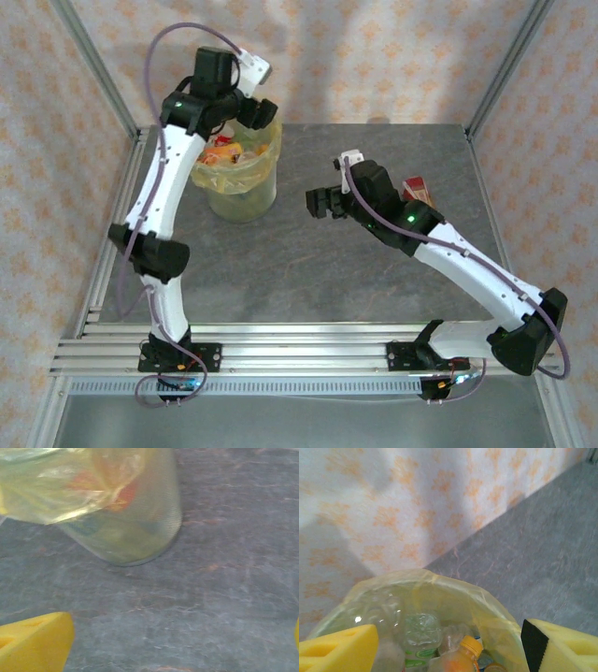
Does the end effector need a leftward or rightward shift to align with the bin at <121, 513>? left
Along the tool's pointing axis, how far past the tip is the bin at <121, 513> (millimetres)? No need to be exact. 203 millimeters
